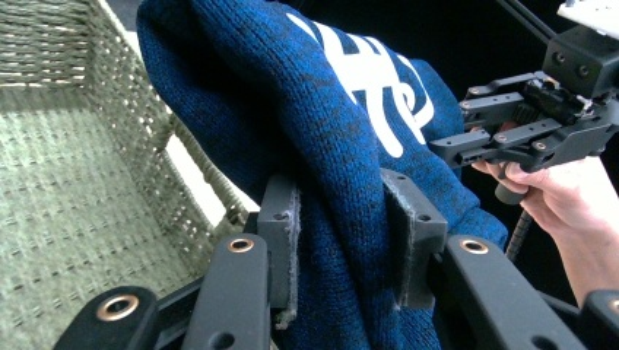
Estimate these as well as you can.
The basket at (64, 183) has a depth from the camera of eleven inches.
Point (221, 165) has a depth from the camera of four inches.
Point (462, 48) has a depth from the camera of forty-five inches.
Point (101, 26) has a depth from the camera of eleven inches.
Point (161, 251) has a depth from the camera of eleven inches.
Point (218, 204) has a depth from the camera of fourteen inches.
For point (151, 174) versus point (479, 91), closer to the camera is point (479, 91).
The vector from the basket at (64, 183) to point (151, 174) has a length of three inches.
